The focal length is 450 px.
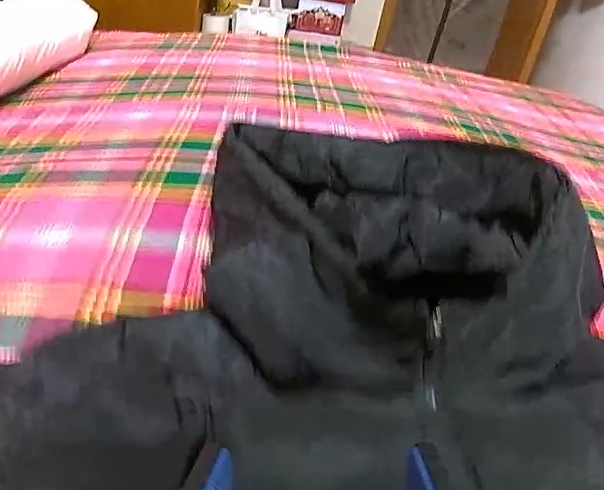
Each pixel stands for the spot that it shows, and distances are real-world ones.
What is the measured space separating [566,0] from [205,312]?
9.343ft

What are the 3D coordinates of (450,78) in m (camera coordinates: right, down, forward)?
(0.322, -0.387, 0.917)

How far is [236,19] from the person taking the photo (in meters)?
1.956

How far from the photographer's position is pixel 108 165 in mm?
440

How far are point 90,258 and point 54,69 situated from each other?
0.613 metres

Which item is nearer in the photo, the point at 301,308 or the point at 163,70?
the point at 301,308

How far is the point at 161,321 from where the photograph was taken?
9.49 inches

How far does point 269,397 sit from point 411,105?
0.610 meters

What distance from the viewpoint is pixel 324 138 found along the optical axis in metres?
0.391

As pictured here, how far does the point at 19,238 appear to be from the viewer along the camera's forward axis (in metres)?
0.335

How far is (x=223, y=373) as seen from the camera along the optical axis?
0.732ft

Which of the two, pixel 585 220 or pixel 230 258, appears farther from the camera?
pixel 585 220

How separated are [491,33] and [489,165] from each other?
9.439 ft

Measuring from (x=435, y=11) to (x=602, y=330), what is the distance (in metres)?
2.773

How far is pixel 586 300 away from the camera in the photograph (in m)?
0.266

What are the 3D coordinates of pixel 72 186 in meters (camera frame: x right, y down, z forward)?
(-0.227, -0.067, 0.404)

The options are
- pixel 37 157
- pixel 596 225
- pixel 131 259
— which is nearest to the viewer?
pixel 131 259

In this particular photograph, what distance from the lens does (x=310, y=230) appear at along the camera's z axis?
28.0 cm

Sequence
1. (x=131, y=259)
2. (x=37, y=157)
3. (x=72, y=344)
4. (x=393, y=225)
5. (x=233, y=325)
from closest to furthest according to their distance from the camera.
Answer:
(x=72, y=344)
(x=233, y=325)
(x=393, y=225)
(x=131, y=259)
(x=37, y=157)

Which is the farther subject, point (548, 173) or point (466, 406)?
point (548, 173)

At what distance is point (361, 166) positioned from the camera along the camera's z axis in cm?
37.6

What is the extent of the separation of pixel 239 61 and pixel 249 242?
61.3 cm

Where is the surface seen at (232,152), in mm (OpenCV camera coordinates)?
(-55, -75, 349)
